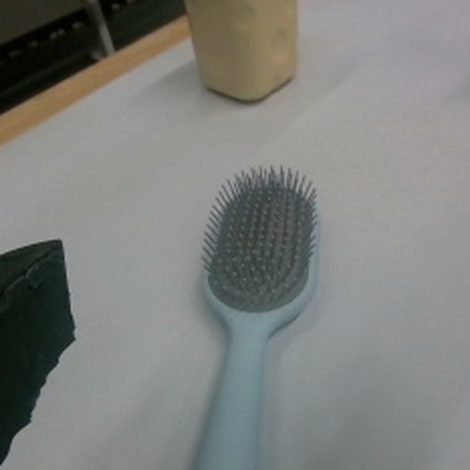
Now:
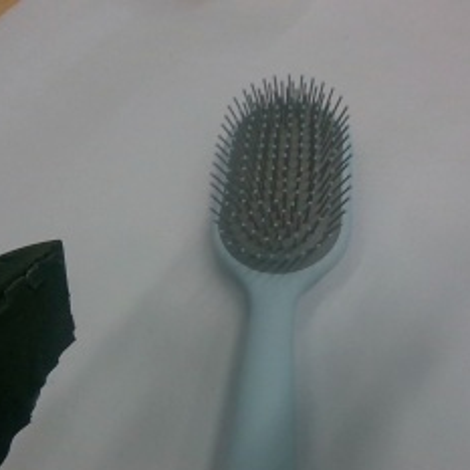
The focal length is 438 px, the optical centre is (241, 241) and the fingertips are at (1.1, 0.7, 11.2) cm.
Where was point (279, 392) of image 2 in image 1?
[250, 409]
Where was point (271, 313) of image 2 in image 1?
[247, 342]
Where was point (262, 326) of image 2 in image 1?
[238, 351]
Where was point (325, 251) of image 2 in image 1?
[294, 292]
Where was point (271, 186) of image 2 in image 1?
[251, 241]
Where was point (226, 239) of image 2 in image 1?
[212, 280]
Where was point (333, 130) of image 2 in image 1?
[304, 203]
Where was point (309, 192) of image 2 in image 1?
[281, 246]
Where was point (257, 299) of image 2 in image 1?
[235, 331]
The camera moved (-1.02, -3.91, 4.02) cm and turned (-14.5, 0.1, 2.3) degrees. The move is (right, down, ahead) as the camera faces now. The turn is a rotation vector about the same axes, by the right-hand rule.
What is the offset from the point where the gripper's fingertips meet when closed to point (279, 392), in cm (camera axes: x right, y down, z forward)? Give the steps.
Match in image 1: (250, 409)
Lens distortion: small
Corrected for the turn = (250, 409) rotated by (14.5, -0.1, -2.3) degrees = (253, 290)
Parallax in y = 290 - 392 = -102 px
Pixels from centre = 290 - 241 = 49 px
Depth = (focal length * move down - pixels from centre * move ahead) / parallax = (438 * (-3.91) - 49 * 4.02) / (-102) = (-1712.58 - 196.98) / (-102) = -1909.56 / (-102) = 18.7 cm
Right of the camera = (x - centre x) * depth / focal length = (279 - 241) * 18.7 / 438 = 1.6 cm
Down from the camera = (y - centre y) * depth / focal length = (392 - 241) * 18.7 / 438 = 6.4 cm
Offset = (right, down, depth) - fingertips = (1.6, 6.4, 18.7) - (1.1, 0.7, 11.2) = (0.5, 5.7, 7.5) cm
Between the fingers? no
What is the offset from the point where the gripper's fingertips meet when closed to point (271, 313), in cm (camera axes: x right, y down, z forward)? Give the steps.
Match in image 1: (247, 342)
Lens distortion: small
Corrected for the turn = (247, 342) rotated by (14.5, -0.1, -2.3) degrees = (248, 229)
Parallax in y = 229 - 313 = -84 px
Pixels from centre = 229 - 241 = -12 px
Depth = (focal length * move down - pixels from centre * move ahead) / parallax = (438 * (-3.91) - (-12) * 4.02) / (-84) = (-1712.58 - (-48.24)) / (-84) = -1664.34 / (-84) = 19.8 cm
Right of the camera = (x - centre x) * depth / focal length = (271 - 241) * 19.8 / 438 = 1.4 cm
Down from the camera = (y - centre y) * depth / focal length = (313 - 241) * 19.8 / 438 = 3.3 cm
Offset = (right, down, depth) - fingertips = (1.4, 3.3, 19.8) - (1.1, 0.7, 11.2) = (0.3, 2.6, 8.6) cm
Between the fingers? no
